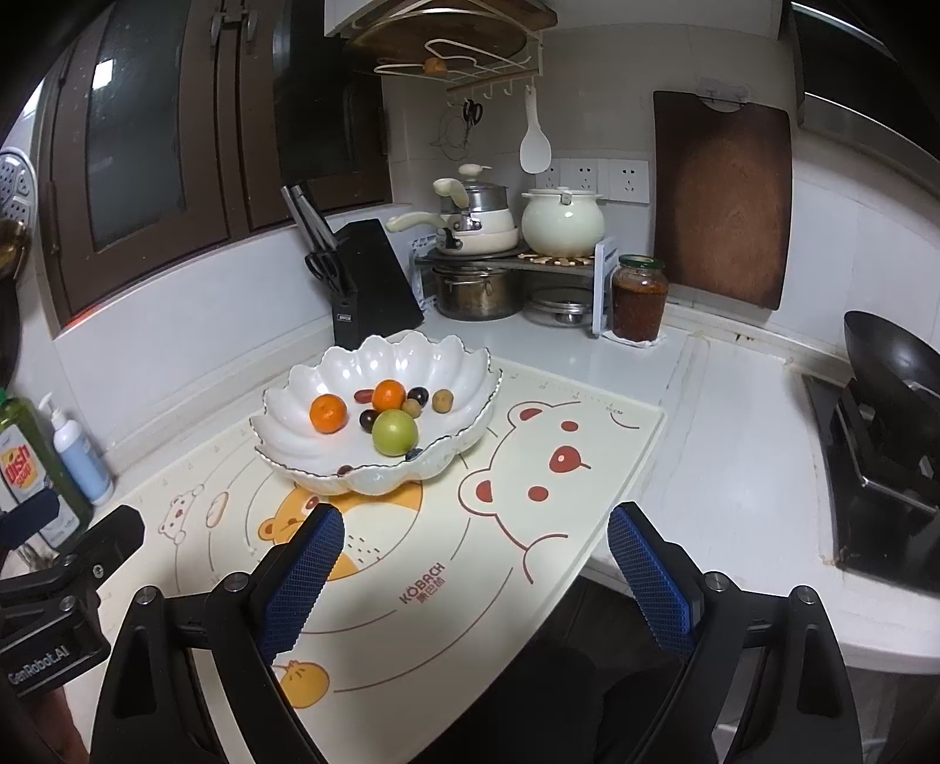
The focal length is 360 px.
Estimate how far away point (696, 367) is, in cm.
51.7
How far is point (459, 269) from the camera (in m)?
0.678
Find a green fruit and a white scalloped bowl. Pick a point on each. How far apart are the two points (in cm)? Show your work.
Green fruit: at (393, 431), depth ~ 35.7 cm
White scalloped bowl: at (308, 457), depth ~ 37.6 cm
Offset across the image ~ 11.1 cm
Depth offset = 37.6 - 35.7 = 1.9 cm
Straight-line distance = sqrt(offset across the image**2 + depth offset**2) = sqrt(11.1**2 + 1.9**2) = 11.3 cm
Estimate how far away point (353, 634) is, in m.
0.219
